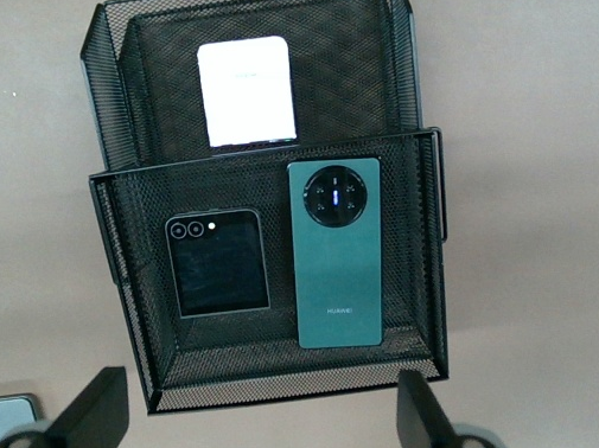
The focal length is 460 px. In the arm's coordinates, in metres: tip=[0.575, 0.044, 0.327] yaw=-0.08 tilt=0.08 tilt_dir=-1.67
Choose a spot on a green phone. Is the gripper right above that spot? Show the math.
Green phone: at (333, 254)
Spot straight below the gripper: (281, 234)
Gap right in the picture: about 0.041 m
Gap up in the picture: about -0.010 m
Picture right, in the arm's axes = (cos(yaw), sin(yaw)) = (cos(-0.08), sin(-0.08)) = (0.997, -0.080)
Picture up, in the arm's axes = (-sin(yaw), cos(yaw)) = (0.080, 0.997)
Move = gap right * picture right + gap up * picture up = 0.041 * (0.997, -0.080) + (-0.010) * (0.080, 0.997) = (0.040, -0.013) m
Target = tip + move = (0.575, 0.044) + (0.040, -0.013) = (0.615, 0.031) m
Length of the move = sqrt(0.040^2 + (-0.013)^2) = 0.042 m
Lined up (within 0.02 m)? 0.042 >= 0.02, so no
